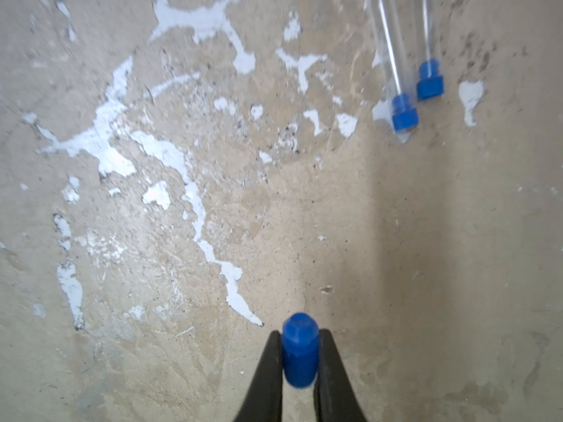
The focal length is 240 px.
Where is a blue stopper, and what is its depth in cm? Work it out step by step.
Location: (301, 328)
Edges: (283, 350), (318, 350)
Span in the image = 318 - 283 = 35 px
True span ≈ 1.2 cm
Depth = focal length * true span / span in the image = 240 * 1.2 / 35 = 8.2 cm
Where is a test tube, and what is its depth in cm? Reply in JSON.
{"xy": [399, 87], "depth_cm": 16.3}
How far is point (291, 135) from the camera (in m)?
0.155
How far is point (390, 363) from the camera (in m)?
0.198
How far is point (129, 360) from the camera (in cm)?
15.9
